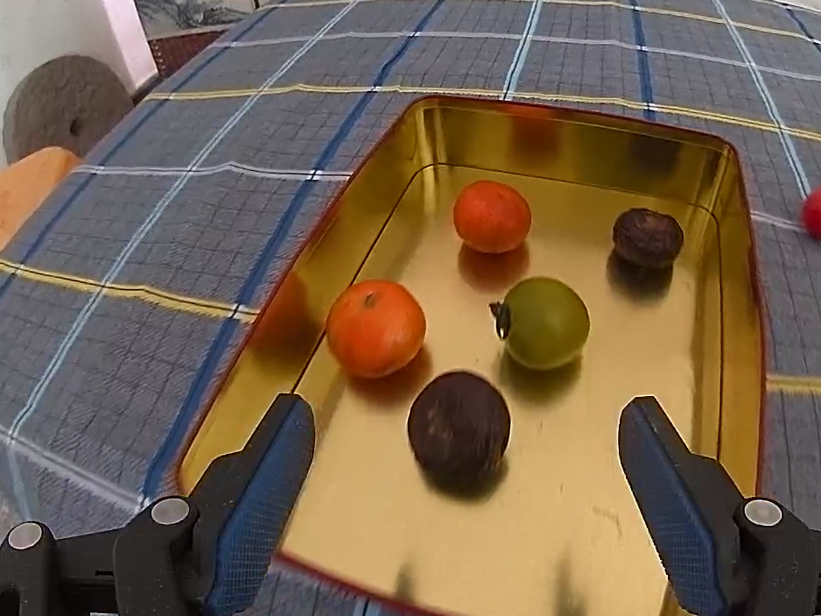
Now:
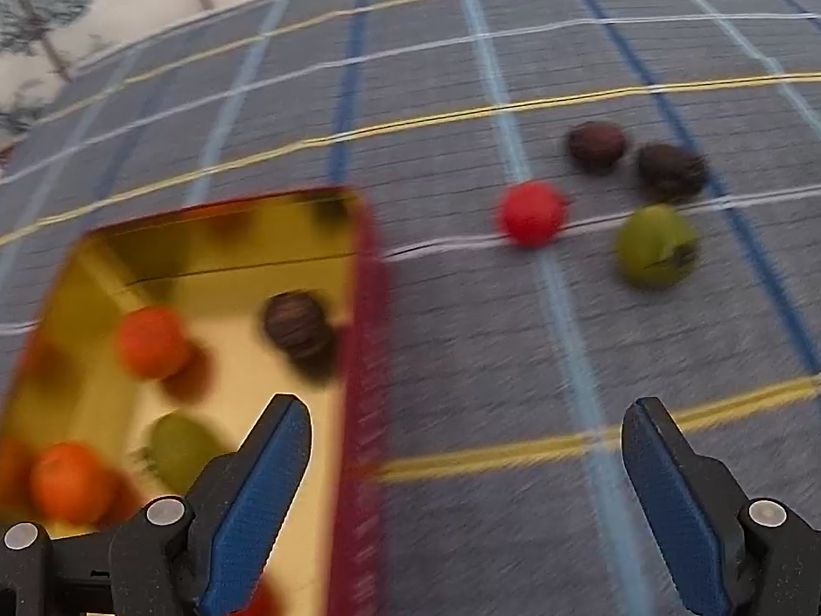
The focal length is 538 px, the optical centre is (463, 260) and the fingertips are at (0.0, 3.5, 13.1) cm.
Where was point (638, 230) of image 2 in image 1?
out of view
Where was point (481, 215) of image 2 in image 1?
[780, 203]
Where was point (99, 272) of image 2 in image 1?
[423, 136]
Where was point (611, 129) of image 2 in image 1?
out of view
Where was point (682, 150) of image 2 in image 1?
out of view
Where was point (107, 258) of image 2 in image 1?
[432, 126]
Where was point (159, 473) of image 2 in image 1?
[512, 334]
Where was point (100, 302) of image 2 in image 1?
[399, 170]
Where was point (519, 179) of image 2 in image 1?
[805, 186]
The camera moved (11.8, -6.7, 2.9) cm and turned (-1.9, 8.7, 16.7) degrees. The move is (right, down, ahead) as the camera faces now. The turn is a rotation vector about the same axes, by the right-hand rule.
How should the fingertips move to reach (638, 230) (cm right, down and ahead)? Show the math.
Match in image 1: out of view, so can't triangulate
Estimated depth ≈ 21.7 cm
Right of the camera ≈ 7.3 cm
Down from the camera ≈ -1.3 cm
From the fingertips = (right, down, depth) - fingertips = (7.3, -1.3, 21.7) - (0.0, 3.5, 13.1) = (7.3, -4.8, 8.6) cm
Would the fingertips close on that exact spot? no
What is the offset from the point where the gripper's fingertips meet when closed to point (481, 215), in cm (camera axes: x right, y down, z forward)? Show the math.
Match in image 1: (780, 203)
Lens distortion: too large to triangulate
Estimated depth ≈ 27.6 cm
Right of the camera = (x - centre x) · depth / focal length = (481 - 463) · 27.6 / 538 = 0.9 cm
Down from the camera = (y - centre y) · depth / focal length = (215 - 260) · 27.6 / 538 = -2.3 cm
From the fingertips = (right, down, depth) - fingertips = (0.9, -2.3, 27.6) - (0.0, 3.5, 13.1) = (0.9, -5.8, 14.5) cm
Would the fingertips close on that exact spot? no
